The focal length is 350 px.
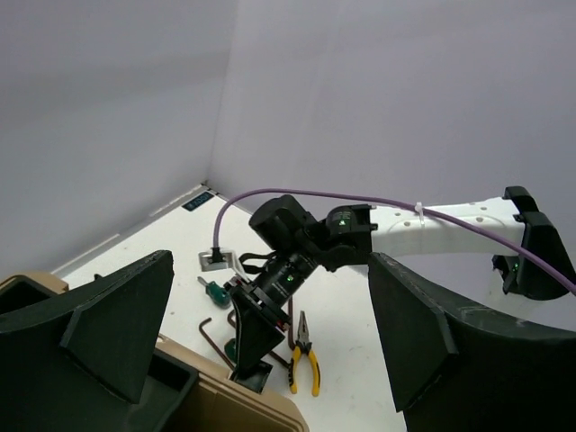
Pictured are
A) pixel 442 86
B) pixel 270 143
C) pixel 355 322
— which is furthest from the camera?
pixel 270 143

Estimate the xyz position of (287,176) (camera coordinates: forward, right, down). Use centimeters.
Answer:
(96.7, 1.8, -11.6)

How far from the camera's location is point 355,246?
466mm

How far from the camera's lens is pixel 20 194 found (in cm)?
56.7

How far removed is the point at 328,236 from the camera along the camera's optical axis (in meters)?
0.480

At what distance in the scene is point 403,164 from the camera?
0.809 meters

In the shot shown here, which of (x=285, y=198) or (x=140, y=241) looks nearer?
(x=285, y=198)

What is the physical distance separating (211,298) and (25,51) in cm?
51.9

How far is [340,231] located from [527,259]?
0.747ft

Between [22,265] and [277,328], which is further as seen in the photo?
[22,265]

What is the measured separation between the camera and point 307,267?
0.502 m

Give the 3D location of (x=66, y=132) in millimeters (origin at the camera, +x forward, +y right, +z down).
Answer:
(587, -361, -145)

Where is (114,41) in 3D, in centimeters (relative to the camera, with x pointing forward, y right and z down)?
(58.6, -27.9, -29.7)

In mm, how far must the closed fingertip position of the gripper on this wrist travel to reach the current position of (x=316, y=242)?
343

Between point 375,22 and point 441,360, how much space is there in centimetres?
77.7

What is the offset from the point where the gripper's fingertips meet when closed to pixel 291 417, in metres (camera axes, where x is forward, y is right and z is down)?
(0.275, 0.017, 0.222)

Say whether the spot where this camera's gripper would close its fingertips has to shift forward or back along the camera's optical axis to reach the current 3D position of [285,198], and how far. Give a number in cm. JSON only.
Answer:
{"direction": "forward", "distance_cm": 34.5}

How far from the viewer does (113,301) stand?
9.9cm

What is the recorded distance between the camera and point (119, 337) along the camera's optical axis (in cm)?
10.3

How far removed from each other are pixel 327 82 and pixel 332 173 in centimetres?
21.9

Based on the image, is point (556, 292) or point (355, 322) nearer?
point (556, 292)

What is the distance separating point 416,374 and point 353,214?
396 millimetres

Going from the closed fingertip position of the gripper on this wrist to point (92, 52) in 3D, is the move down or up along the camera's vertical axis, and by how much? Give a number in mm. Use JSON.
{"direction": "up", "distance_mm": 284}

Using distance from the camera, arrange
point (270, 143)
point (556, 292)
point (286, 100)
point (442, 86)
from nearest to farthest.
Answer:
point (556, 292), point (442, 86), point (286, 100), point (270, 143)

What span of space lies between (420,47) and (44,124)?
689 mm

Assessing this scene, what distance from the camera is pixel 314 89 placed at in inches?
32.55

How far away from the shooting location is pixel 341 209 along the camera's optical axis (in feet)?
1.648
